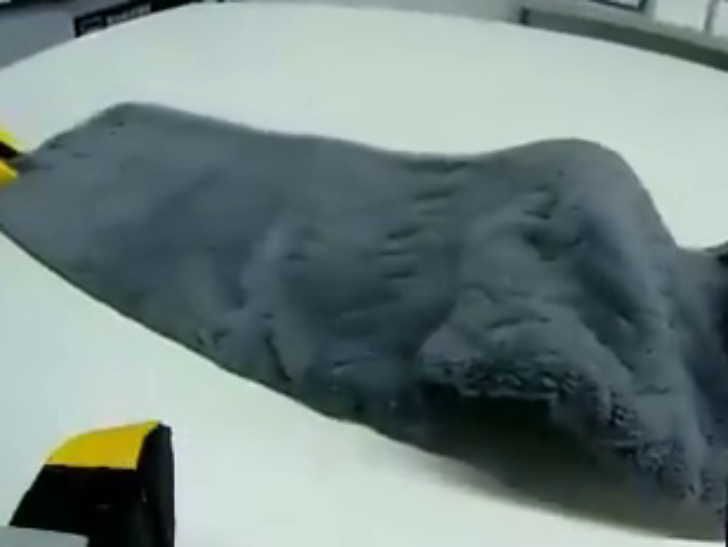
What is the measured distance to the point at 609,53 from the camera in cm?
71.9

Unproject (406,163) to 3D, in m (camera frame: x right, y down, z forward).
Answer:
(0.028, -0.073, 0.326)

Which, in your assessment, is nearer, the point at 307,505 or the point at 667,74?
the point at 307,505

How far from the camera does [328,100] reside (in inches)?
18.03

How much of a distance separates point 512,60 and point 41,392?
2.130 ft

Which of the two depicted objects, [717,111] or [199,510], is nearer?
[199,510]

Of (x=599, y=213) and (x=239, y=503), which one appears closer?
(x=239, y=503)

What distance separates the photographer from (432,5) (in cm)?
237.5

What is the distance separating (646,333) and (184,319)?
188 mm

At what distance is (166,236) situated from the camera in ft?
0.874

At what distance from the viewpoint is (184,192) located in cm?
30.3

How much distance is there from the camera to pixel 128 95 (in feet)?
1.610

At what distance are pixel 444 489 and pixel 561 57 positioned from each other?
691 mm

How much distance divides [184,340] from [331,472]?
3.52 inches

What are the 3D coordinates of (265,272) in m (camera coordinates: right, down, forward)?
(-0.049, 0.000, 0.242)

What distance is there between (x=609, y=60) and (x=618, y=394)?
2.387 ft

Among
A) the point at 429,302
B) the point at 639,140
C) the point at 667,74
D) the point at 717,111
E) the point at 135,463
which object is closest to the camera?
the point at 135,463

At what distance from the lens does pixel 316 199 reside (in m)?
0.294

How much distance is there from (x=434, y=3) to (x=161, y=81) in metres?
2.283

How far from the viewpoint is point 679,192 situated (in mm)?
322

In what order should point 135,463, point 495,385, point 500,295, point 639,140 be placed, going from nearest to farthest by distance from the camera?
point 135,463, point 495,385, point 500,295, point 639,140

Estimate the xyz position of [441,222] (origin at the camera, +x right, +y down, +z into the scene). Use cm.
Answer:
(4.1, -2.7, 26.1)

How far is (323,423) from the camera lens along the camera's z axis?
0.184m
